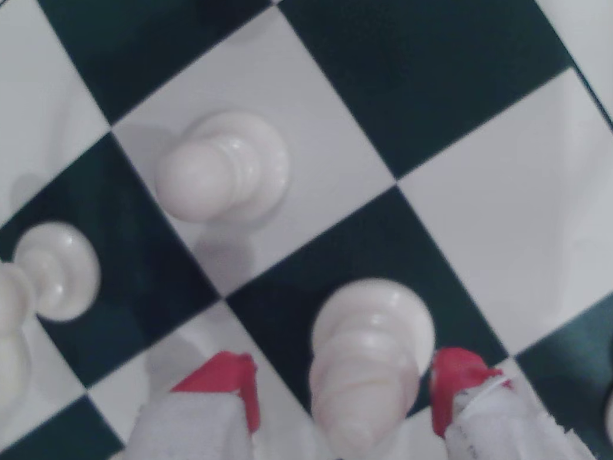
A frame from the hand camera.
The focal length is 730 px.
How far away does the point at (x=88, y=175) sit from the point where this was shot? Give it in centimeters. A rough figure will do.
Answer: 13
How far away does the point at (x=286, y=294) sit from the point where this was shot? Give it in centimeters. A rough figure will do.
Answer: 13
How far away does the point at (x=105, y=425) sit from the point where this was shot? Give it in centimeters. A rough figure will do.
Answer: 14
